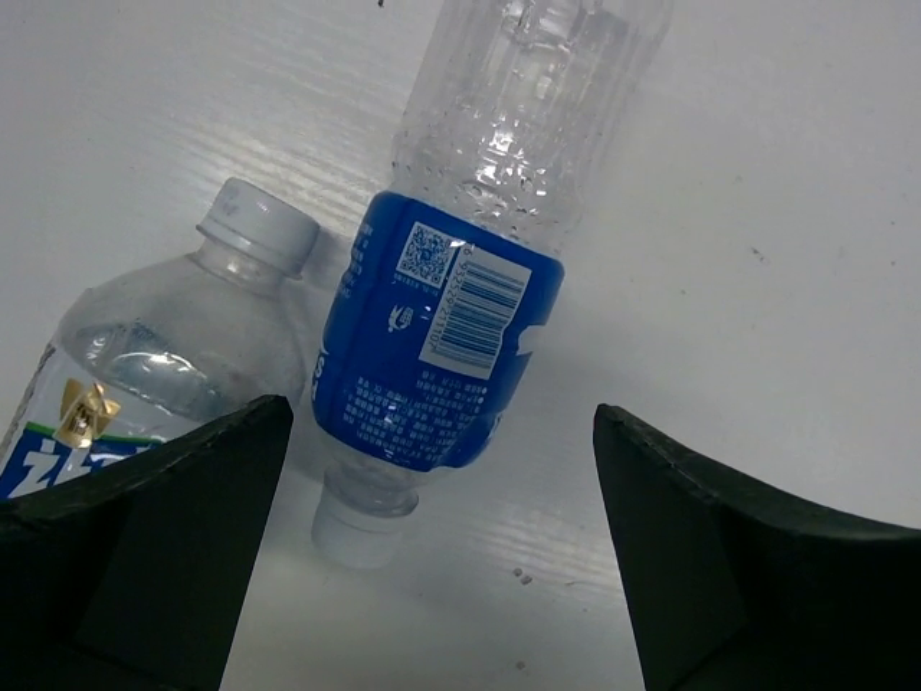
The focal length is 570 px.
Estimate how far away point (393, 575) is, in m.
0.221
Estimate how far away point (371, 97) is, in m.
0.195
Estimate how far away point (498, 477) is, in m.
0.221
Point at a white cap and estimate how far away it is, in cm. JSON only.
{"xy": [248, 219], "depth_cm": 15.2}
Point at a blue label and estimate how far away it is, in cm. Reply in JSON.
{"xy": [442, 305], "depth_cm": 14.7}
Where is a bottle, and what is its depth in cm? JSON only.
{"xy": [452, 279], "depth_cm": 14.5}
